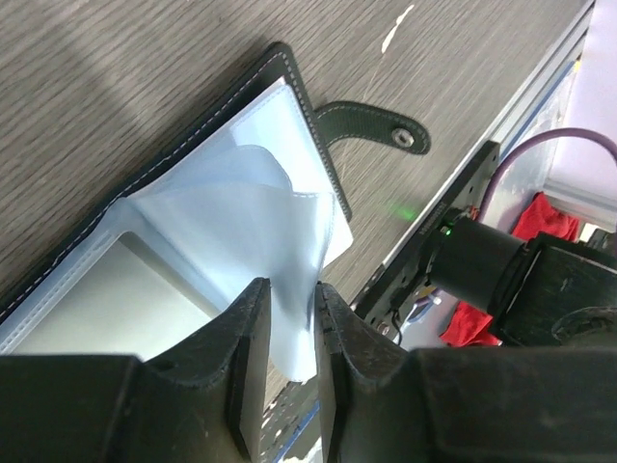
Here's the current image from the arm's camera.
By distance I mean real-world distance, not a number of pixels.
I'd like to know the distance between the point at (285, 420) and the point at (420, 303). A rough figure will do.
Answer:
Roughly 17cm.
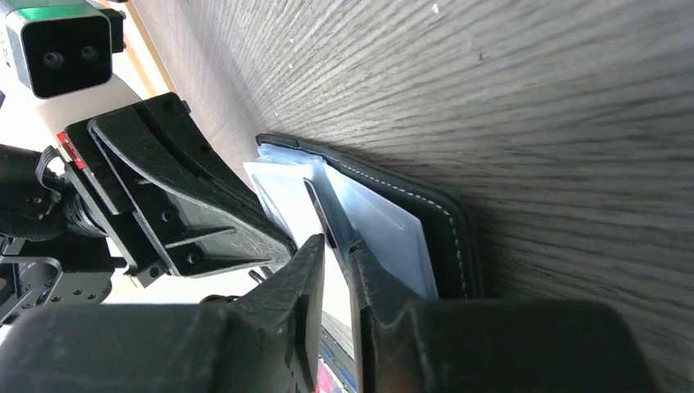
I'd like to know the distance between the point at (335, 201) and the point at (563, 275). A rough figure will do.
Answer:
Roughly 8cm.
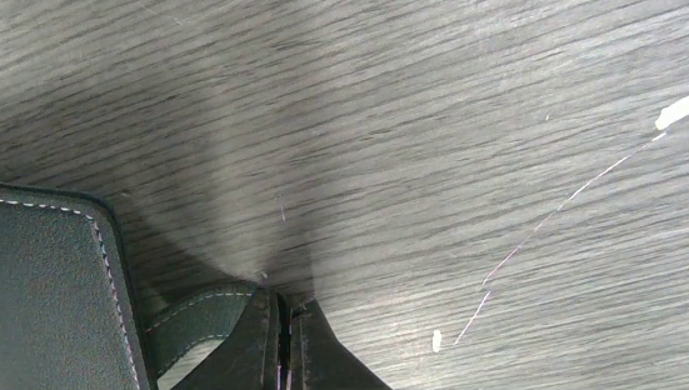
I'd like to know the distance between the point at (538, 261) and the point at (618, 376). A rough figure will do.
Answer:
Roughly 5cm.
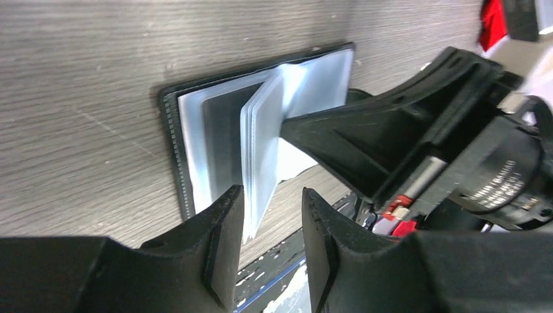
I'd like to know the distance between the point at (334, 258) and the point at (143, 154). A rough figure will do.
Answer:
Roughly 11cm.
